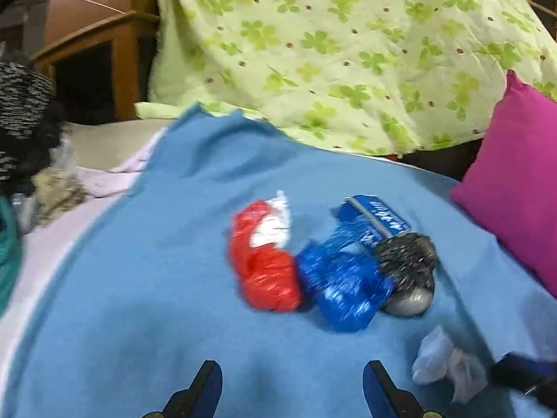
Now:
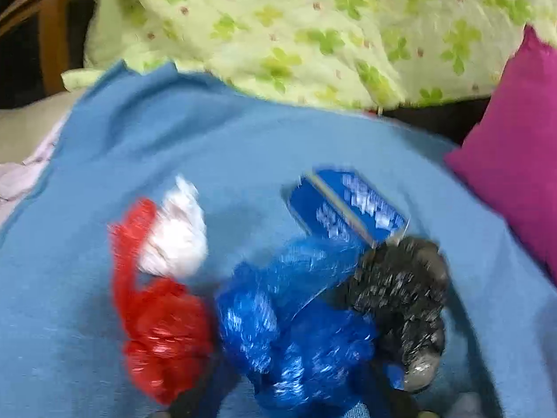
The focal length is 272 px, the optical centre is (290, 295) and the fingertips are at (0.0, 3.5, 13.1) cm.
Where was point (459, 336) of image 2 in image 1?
[449, 297]
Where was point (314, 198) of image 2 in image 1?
[353, 212]
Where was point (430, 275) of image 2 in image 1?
[423, 250]
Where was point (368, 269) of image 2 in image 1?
[386, 245]
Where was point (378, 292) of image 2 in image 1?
[390, 253]
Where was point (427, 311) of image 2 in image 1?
[420, 266]
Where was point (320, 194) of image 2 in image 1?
[356, 209]
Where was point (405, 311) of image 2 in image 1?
[407, 264]
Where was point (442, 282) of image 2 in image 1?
[432, 258]
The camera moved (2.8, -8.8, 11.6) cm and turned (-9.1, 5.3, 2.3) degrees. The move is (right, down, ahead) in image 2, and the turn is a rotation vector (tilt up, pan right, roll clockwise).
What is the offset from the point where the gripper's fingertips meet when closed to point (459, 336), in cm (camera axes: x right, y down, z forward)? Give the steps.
In image 1: (449, 297)
Lens distortion: too large to triangulate
Depth by eye ≈ 18.8 cm
Right of the camera ≈ 13.7 cm
Down from the camera ≈ 3.3 cm
From the fingertips = (right, down, depth) - fingertips = (13.7, 3.3, 18.8) - (0.0, 3.5, 13.1) = (13.7, -0.2, 5.7) cm
Between the fingers? no
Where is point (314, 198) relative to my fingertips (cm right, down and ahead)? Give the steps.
In image 1: (353, 212)
Lens distortion: too large to triangulate
Depth by eye ≈ 21.5 cm
Right of the camera ≈ 2.0 cm
Down from the camera ≈ -8.0 cm
From the fingertips = (right, down, depth) - fingertips = (2.0, -8.0, 21.5) - (0.0, 3.5, 13.1) = (2.0, -11.5, 8.4) cm
Between the fingers? no
